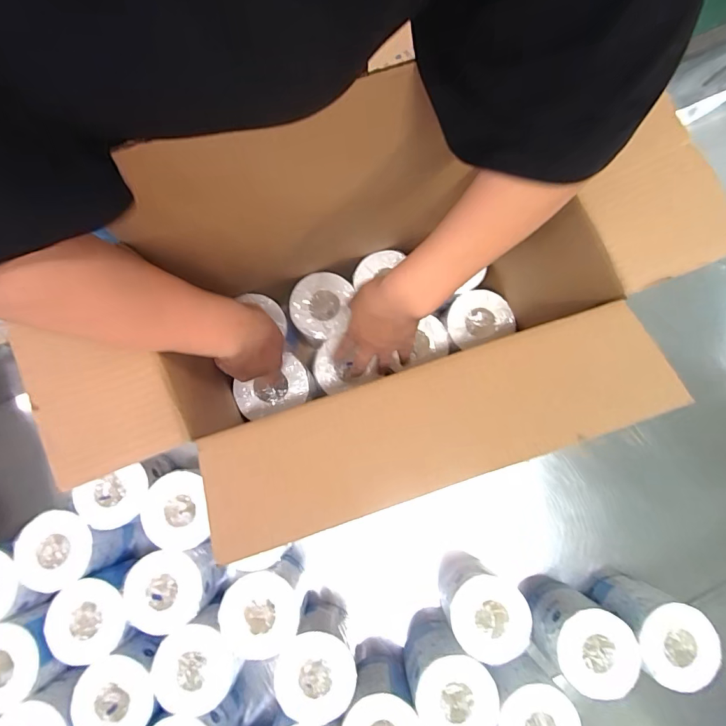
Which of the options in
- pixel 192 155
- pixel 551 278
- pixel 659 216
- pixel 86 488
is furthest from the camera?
pixel 86 488

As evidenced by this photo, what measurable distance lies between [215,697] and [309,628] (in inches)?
5.14

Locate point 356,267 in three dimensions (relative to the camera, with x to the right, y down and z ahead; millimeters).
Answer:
(-10, -138, 593)

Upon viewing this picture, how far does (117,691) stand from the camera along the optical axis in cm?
49.6

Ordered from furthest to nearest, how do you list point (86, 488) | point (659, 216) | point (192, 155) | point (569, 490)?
point (569, 490)
point (86, 488)
point (659, 216)
point (192, 155)

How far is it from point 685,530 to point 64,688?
36.75 inches

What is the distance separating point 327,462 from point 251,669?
18.47 inches

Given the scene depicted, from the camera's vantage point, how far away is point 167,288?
320mm

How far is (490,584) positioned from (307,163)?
1.740 ft

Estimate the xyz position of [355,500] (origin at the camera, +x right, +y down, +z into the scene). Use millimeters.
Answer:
(-6, 107, 321)

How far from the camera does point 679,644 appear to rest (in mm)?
507

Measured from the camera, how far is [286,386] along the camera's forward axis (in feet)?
1.722

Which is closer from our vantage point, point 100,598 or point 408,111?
point 408,111

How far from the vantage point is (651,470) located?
675mm

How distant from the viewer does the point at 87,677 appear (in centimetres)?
50.2

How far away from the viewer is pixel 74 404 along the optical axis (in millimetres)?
333

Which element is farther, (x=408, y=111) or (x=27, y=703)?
(x=27, y=703)

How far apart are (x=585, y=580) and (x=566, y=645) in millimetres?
159

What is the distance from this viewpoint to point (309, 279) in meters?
0.589

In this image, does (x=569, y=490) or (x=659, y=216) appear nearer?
(x=659, y=216)

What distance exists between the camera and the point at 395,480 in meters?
0.322

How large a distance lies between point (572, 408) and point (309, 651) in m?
0.429

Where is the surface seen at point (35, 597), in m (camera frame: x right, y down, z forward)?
(-0.445, 0.318, 0.558)
